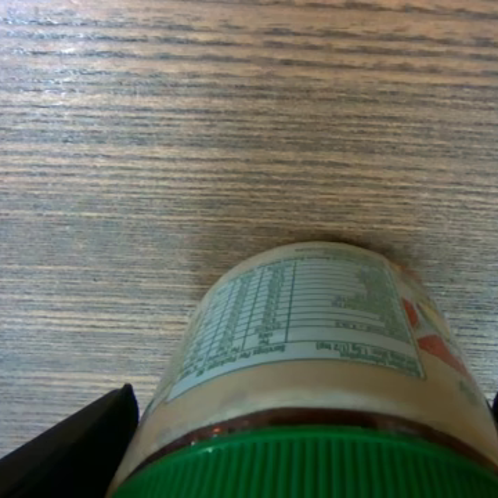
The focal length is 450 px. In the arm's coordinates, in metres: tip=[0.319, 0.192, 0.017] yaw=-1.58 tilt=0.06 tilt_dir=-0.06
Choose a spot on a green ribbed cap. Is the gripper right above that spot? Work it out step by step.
Green ribbed cap: at (306, 461)
Going straight down, the gripper lands at: (312, 339)
Error right in the image ≈ -0.001 m
Error up in the image ≈ 0.022 m, after correcting for the viewing angle (in raw pixels, the point is below the landing spot)
Image right, in the arm's axes = (cos(yaw), sin(yaw)) = (cos(-1.58), sin(-1.58)) = (-0.009, -1.000)
Image up, in the arm's axes = (-sin(yaw), cos(yaw)) = (1.000, -0.009)
Move = error right × image right + error up × image up = -0.001 × (-0.009, -1.000) + 0.022 × (1.000, -0.009) = (0.022, 0.001) m
Target = tip + move = (0.319, 0.192) + (0.022, 0.001) = (0.341, 0.193) m
Distance to move = √(0.022² + 0.001²) = 0.022 m
Lined up (within 0.02 m)? 0.022 ≥ 0.02, so no
